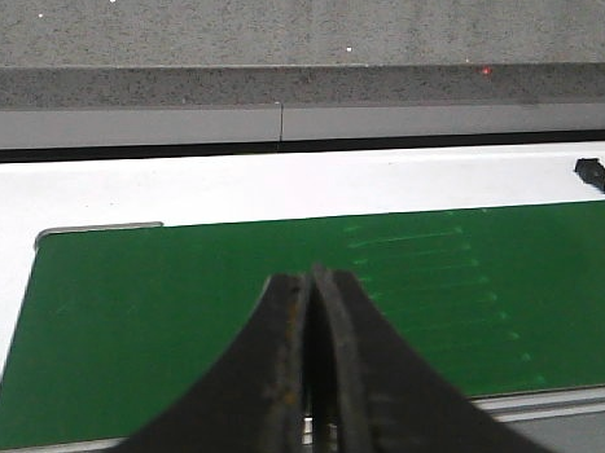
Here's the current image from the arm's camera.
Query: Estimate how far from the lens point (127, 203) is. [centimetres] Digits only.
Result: 54.7
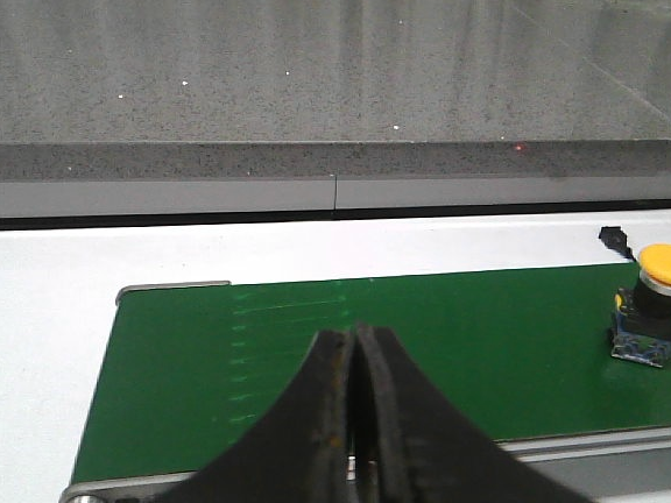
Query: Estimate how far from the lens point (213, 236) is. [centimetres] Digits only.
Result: 58.9
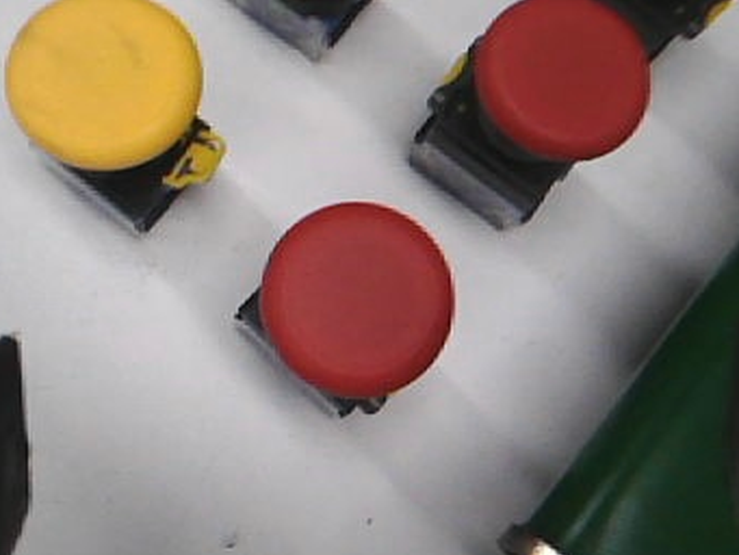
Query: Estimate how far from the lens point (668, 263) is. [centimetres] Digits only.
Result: 29.8
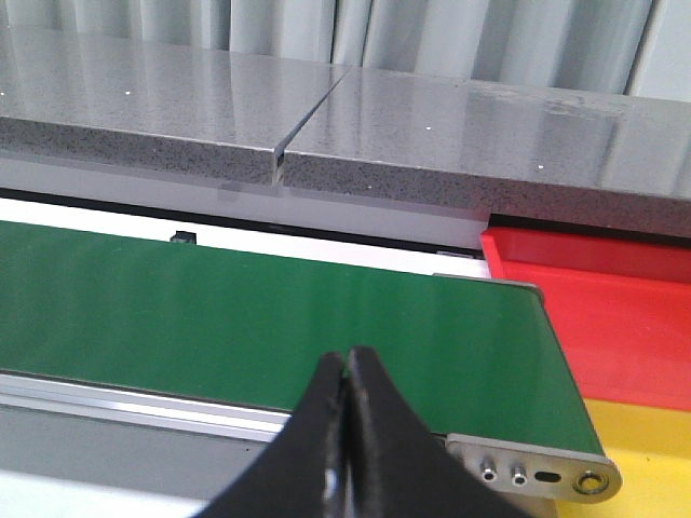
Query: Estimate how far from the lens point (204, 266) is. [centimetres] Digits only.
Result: 36.7
